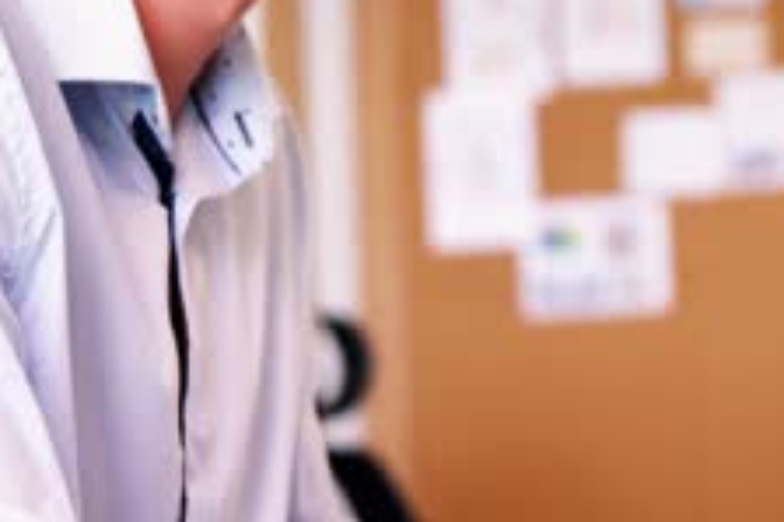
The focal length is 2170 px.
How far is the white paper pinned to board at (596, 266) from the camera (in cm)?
509.4
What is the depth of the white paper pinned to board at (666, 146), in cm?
506.6
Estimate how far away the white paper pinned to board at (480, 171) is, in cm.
513.3
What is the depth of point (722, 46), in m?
5.078
